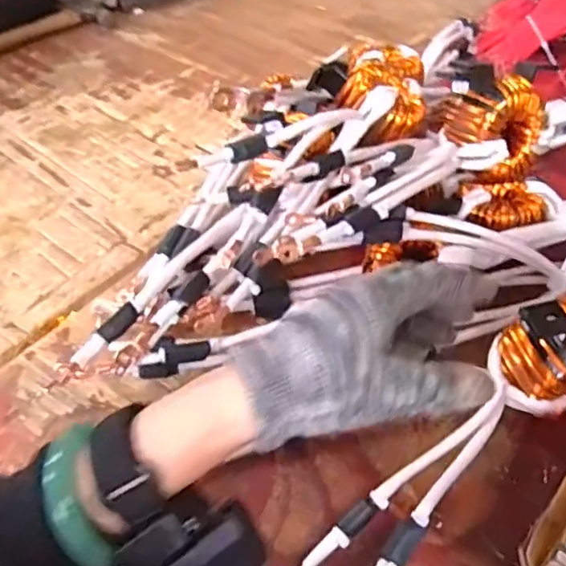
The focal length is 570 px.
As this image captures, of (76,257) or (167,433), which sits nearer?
(167,433)

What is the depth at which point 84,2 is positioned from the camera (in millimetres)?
927

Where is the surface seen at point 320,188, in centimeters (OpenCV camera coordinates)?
(3.6, -8.0, 49.5)

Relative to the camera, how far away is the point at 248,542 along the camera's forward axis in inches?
9.94

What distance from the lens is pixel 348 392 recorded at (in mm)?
246

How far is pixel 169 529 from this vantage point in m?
0.243

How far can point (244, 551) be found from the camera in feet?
0.826

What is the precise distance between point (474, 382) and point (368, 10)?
28.41 inches

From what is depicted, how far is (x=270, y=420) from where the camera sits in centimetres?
24.5

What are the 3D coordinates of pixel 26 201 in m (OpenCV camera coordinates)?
(-0.261, -0.082, 0.638)

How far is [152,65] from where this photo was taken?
815mm

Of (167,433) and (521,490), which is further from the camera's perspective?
(521,490)

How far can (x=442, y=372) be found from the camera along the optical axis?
25.2 cm

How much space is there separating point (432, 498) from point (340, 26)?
71.1cm

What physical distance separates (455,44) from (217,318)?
1.714 feet

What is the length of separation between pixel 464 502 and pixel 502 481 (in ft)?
0.106

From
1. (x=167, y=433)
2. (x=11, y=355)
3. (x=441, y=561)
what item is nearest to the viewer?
(x=167, y=433)

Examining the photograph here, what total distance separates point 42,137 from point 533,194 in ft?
1.849

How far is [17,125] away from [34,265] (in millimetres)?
265

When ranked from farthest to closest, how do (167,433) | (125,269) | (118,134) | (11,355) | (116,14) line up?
(116,14), (118,134), (125,269), (11,355), (167,433)

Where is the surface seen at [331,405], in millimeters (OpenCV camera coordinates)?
(23, 54, 247)

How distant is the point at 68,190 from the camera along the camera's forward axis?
0.640 m
